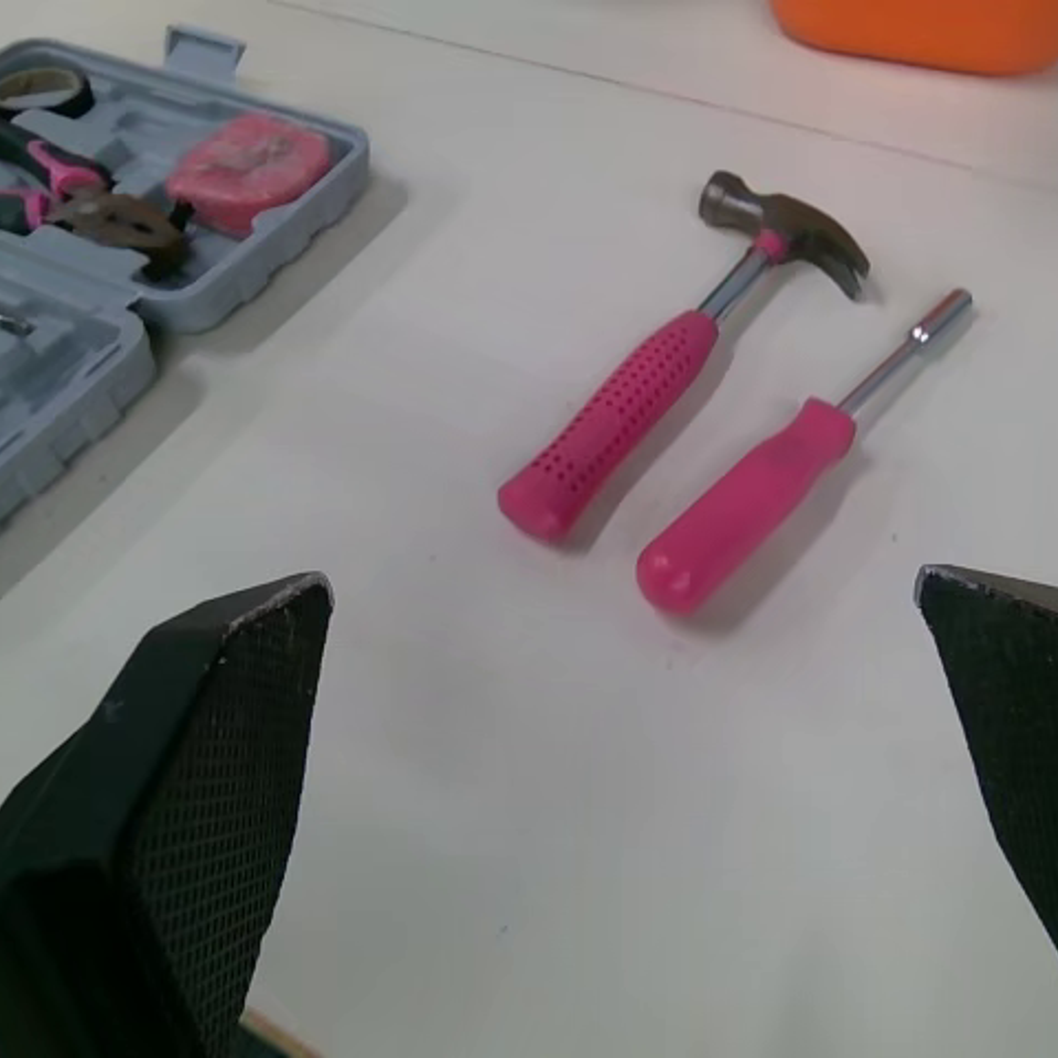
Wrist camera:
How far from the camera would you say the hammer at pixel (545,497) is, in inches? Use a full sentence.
From the lens, the hammer at pixel (545,497) is about 9.7 inches away.
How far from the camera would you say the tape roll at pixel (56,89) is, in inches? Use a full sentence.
From the lens, the tape roll at pixel (56,89) is about 15.4 inches away.
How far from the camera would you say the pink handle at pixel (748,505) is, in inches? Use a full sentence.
From the lens, the pink handle at pixel (748,505) is about 9.3 inches away.
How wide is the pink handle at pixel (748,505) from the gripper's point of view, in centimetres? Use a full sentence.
The pink handle at pixel (748,505) has a width of 2.0 centimetres.
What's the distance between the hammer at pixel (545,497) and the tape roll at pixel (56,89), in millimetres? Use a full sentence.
The real-world distance between the hammer at pixel (545,497) and the tape roll at pixel (56,89) is approximately 333 millimetres.
